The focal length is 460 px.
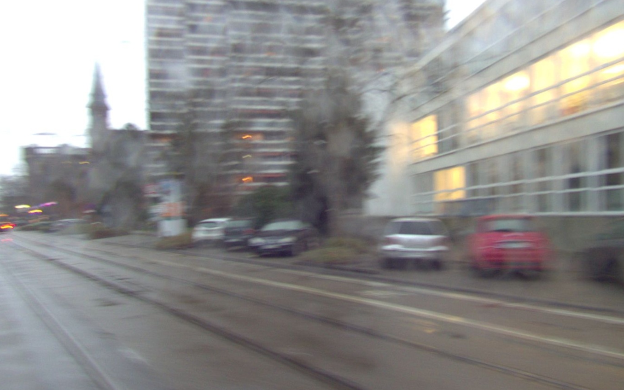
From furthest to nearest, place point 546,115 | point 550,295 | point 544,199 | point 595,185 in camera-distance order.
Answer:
point 546,115
point 595,185
point 544,199
point 550,295

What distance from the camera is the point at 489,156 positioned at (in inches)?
929

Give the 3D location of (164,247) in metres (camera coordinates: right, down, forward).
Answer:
(-7.45, 2.61, 23.11)

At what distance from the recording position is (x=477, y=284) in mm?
9682

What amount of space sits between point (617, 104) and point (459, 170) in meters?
10.8

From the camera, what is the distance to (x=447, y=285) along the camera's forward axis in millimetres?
9467

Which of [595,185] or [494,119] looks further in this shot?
[494,119]

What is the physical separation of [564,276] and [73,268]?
1374 cm

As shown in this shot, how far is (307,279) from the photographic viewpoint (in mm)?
10898

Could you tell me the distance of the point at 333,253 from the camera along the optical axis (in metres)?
13.6

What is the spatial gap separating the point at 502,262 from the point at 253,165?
171 feet

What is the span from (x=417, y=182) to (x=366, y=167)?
1213 centimetres

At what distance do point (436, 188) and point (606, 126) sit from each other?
1349 cm

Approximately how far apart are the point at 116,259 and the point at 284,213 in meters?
12.2

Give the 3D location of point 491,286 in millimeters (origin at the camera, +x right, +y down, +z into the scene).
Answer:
(3592, 1781, 9129)

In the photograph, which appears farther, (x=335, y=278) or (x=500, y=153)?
(x=500, y=153)

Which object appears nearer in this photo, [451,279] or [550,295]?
[550,295]

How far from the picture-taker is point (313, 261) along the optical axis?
13.5 meters

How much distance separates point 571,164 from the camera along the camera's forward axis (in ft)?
68.6

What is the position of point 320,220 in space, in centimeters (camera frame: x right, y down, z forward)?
(48, 146, 2691)

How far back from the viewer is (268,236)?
1677 cm

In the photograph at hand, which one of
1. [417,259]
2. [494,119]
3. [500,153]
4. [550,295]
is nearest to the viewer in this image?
[550,295]

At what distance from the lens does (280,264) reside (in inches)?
571
